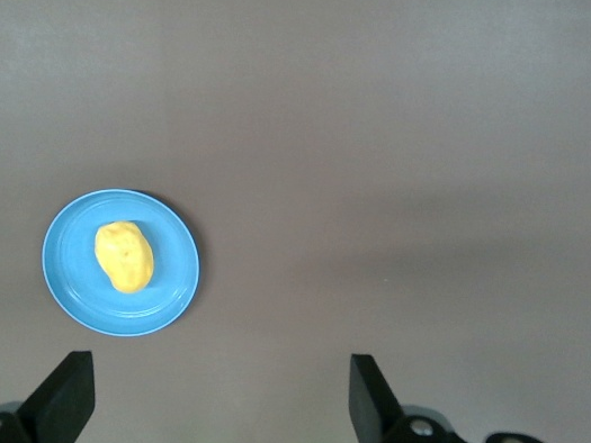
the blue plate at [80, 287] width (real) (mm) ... 199
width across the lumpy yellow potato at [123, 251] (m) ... 0.061
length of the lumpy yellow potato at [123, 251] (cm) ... 8.7
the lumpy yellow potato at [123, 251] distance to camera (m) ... 0.515
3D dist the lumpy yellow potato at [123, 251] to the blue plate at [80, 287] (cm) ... 10.9
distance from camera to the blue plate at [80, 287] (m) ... 0.573
